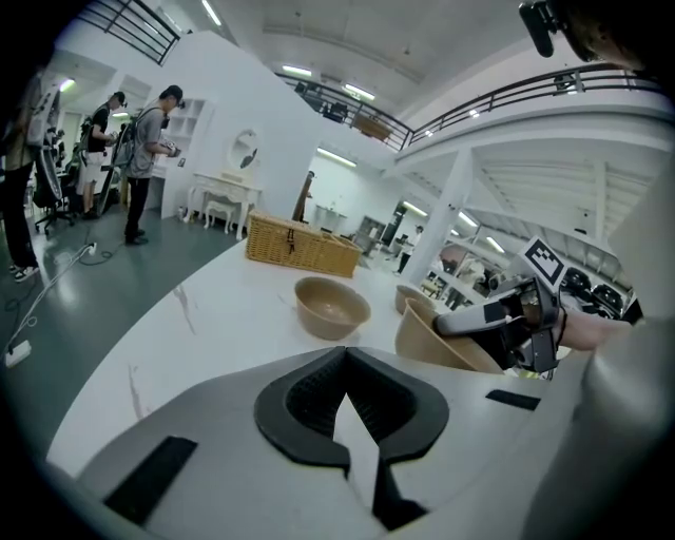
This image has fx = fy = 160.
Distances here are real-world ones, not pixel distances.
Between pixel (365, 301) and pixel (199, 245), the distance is 2.1m.
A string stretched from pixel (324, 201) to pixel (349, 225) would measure 1.0m.
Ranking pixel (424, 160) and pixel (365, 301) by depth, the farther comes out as pixel (424, 160).
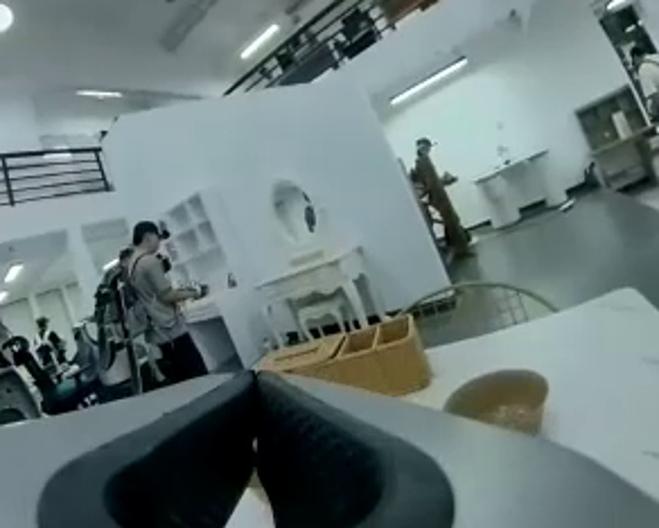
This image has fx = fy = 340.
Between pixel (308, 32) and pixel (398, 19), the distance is 1.4m.
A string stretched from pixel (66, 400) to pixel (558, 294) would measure 4.0m.
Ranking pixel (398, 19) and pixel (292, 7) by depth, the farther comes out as pixel (292, 7).
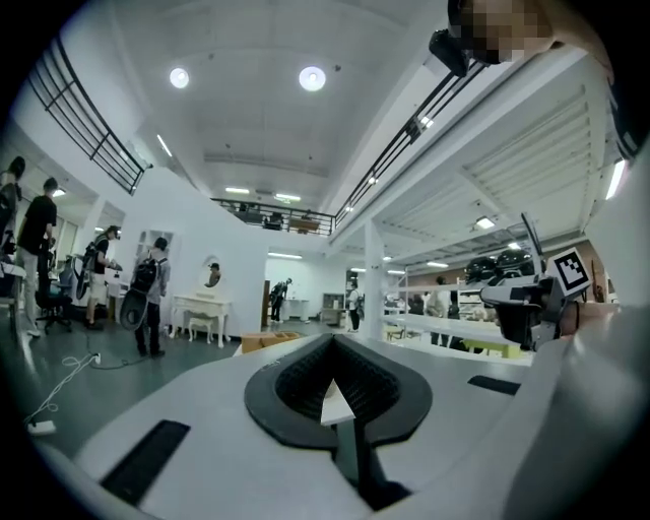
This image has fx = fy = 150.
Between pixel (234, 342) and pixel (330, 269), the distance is 3.8m.
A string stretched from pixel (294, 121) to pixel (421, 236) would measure 4.7m.
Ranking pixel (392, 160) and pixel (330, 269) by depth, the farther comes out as pixel (330, 269).
